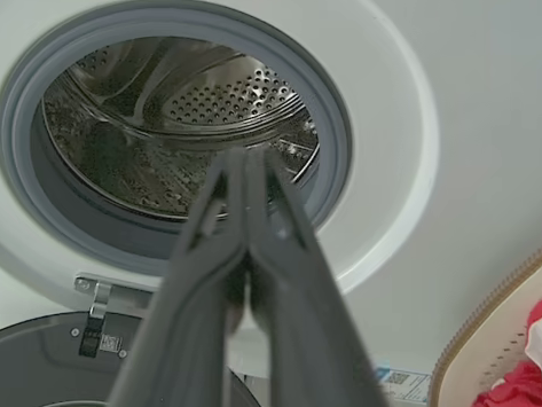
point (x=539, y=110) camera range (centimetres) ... 50
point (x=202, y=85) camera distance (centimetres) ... 89
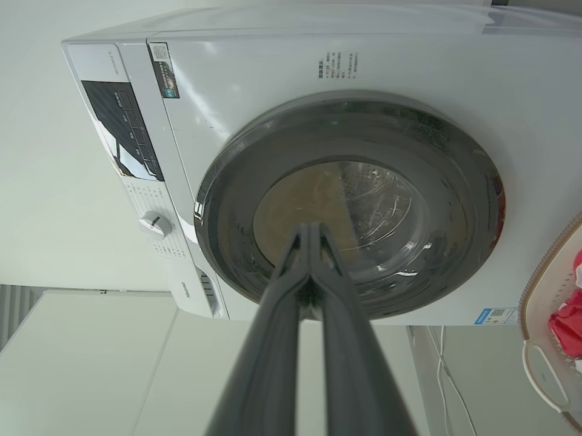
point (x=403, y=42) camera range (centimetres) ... 33
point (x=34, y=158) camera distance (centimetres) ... 115
